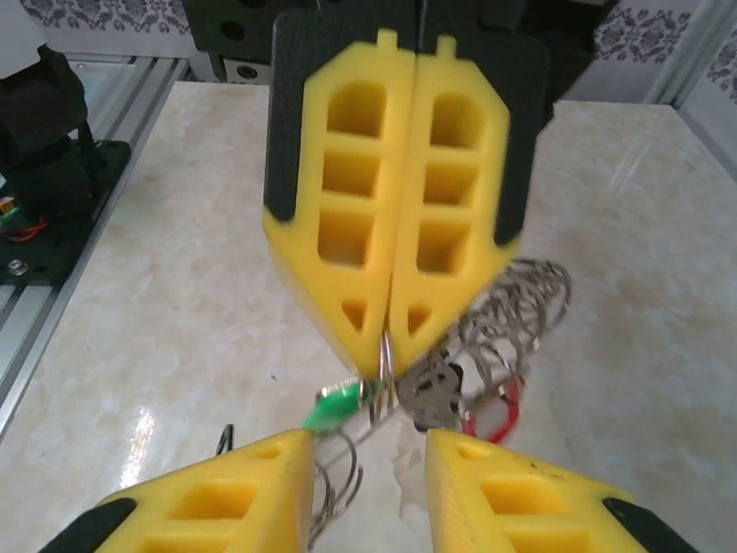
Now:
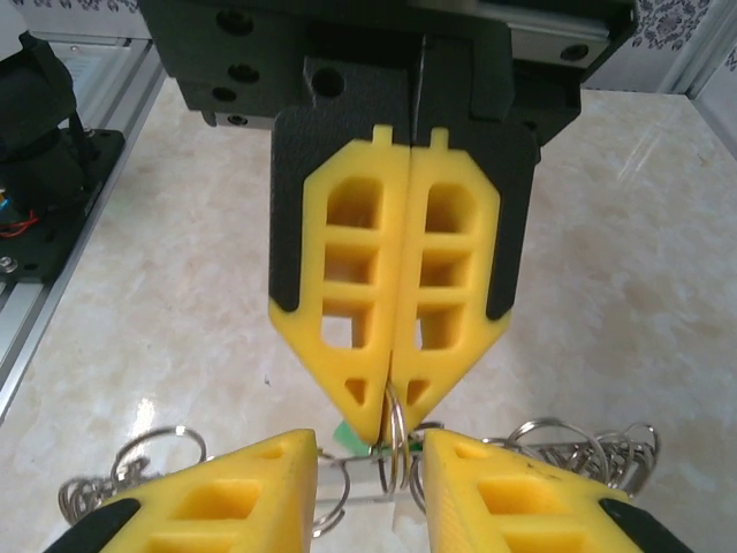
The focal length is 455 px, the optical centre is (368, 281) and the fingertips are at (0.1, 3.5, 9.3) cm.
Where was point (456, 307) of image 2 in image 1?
[462, 232]
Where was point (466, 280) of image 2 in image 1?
[473, 200]
